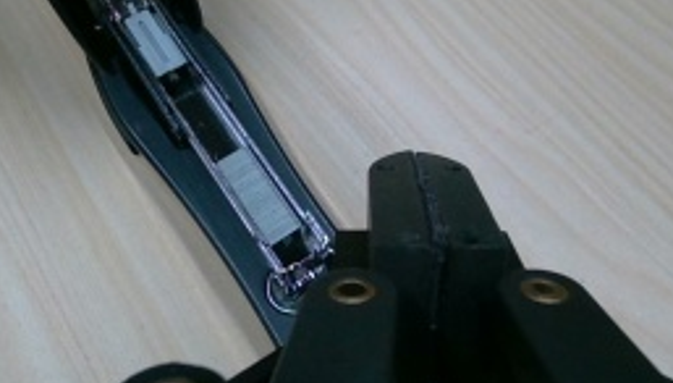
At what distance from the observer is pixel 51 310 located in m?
0.210

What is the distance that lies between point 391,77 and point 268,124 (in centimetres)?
5.8

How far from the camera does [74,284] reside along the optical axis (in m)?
0.214

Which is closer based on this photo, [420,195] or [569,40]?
[420,195]

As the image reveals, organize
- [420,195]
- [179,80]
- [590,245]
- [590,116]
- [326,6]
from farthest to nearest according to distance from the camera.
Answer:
1. [326,6]
2. [590,116]
3. [590,245]
4. [179,80]
5. [420,195]

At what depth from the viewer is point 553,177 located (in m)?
0.232

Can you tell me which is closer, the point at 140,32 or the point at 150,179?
the point at 140,32

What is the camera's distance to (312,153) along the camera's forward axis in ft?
0.772

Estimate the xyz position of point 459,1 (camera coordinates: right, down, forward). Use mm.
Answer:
(59, -91, 267)

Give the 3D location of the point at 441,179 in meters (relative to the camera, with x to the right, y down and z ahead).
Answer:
(0.019, -0.002, 0.100)

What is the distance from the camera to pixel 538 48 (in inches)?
10.13

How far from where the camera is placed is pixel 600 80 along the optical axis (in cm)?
25.1

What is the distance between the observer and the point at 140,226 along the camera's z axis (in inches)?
8.76

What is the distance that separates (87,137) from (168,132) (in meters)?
0.045

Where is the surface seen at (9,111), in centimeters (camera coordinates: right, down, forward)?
(-13.6, -3.4, 24.1)

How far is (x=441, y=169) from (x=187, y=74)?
124 mm

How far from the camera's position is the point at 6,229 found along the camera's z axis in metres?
0.222

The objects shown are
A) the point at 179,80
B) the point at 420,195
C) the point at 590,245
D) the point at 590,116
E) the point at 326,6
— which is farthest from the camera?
the point at 326,6

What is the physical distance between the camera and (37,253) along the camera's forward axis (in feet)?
0.717

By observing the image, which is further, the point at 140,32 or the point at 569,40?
the point at 569,40

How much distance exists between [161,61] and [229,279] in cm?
8.2

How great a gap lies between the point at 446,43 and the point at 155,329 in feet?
0.562

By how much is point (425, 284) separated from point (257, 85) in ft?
0.602
